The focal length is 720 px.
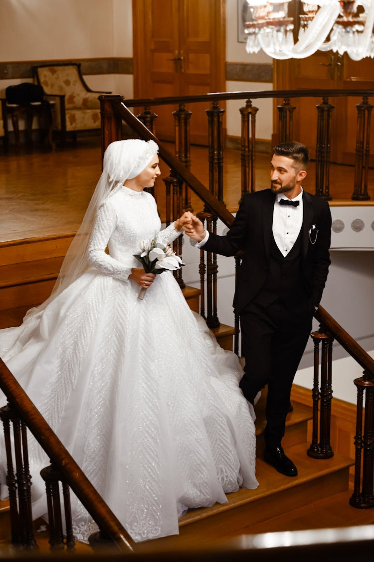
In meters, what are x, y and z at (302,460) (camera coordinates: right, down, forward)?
(0.61, 0.95, 3.78)

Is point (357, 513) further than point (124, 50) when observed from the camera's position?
No

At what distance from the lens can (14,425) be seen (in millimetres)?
2309

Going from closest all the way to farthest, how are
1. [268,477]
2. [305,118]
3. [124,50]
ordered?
[268,477] → [305,118] → [124,50]

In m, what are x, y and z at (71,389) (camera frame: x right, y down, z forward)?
(-0.50, 0.47, 3.10)

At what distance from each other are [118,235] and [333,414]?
187 inches

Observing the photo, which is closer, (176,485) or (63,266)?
(176,485)

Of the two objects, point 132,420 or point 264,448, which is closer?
point 132,420

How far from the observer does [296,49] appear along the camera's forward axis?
5.09 meters

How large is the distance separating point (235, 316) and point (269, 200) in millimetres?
786

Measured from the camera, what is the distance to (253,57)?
9047 millimetres

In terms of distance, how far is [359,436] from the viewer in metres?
3.59

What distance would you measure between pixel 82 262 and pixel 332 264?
3953 millimetres

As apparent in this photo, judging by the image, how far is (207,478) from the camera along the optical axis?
3082 millimetres

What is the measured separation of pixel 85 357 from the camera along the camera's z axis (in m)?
3.09

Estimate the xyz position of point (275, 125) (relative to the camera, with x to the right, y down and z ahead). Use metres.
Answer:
(1.10, -1.93, 8.92)

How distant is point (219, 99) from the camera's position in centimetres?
530

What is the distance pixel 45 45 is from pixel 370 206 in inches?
236

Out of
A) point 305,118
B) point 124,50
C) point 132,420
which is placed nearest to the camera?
point 132,420

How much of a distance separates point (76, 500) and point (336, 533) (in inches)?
105

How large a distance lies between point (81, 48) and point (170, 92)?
1530 millimetres

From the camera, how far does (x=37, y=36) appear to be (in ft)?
33.3

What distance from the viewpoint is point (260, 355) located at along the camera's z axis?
11.0 feet
